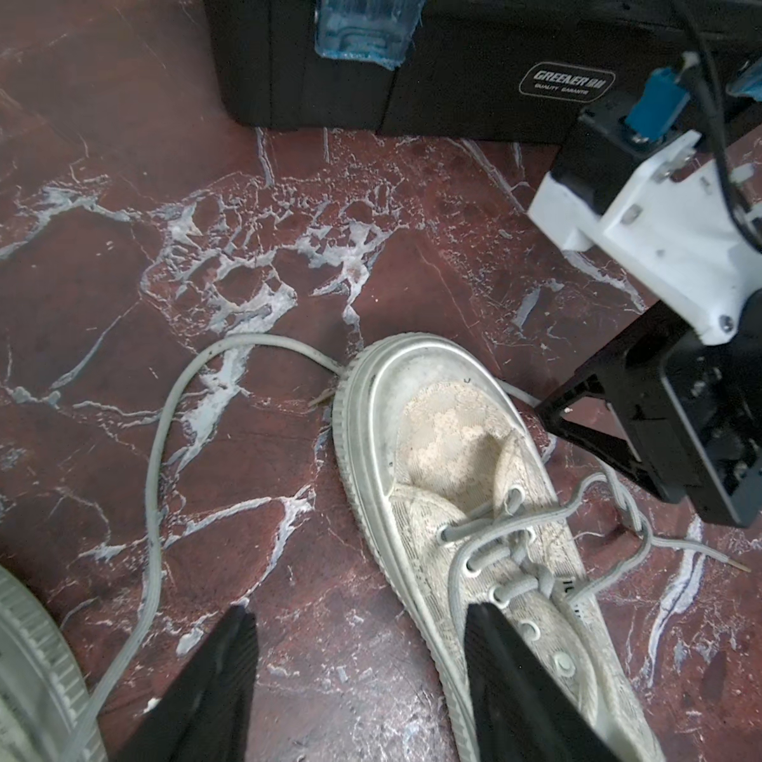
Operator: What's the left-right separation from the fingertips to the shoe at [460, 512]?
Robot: 1.8 in to the right.
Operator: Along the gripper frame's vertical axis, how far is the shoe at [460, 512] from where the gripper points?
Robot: 1.9 in down.
